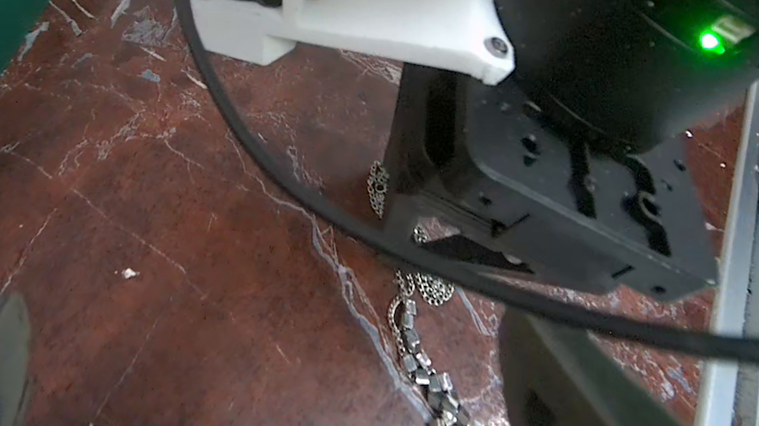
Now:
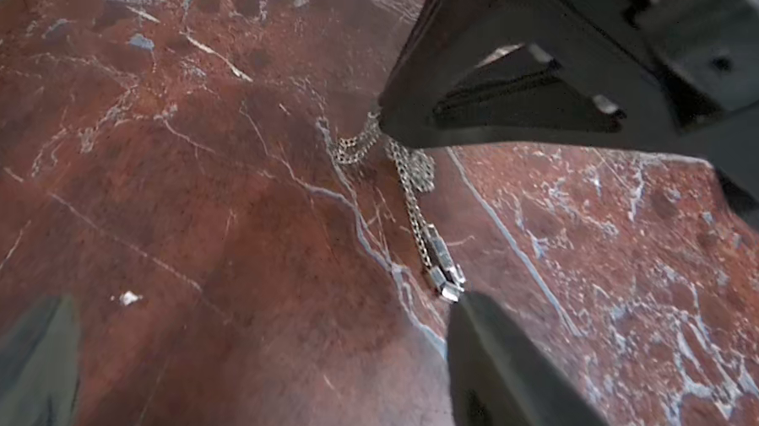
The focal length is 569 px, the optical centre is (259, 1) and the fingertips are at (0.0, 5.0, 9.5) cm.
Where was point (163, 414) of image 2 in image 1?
[149, 362]
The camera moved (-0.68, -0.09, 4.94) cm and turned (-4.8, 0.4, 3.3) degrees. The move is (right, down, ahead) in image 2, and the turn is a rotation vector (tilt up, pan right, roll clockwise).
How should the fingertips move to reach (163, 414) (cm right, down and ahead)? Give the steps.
Same point in image 1: (149, 362)
Lens distortion: small
Corrected for the turn = (149, 362) rotated by (4.8, -0.4, -3.3) degrees = (169, 304)
Parallax in y = 304 - 414 = -110 px
Pixels from centre = 304 - 1 = 303 px
Depth = (focal length · move down - pixels from centre · move ahead) / parallax = (569 · (-0.09) - 303 · 4.94) / (-110) = (-51.21 - 1496.82) / (-110) = -1548.03 / (-110) = 14.1 cm
Right of the camera ≈ -2.4 cm
Down from the camera ≈ 9.6 cm
Offset = (right, down, depth) - fingertips = (-2.4, 9.6, 14.1) - (0.0, 5.0, 9.5) = (-2.4, 4.6, 4.6) cm
Would closing now pinch that exact spot? no
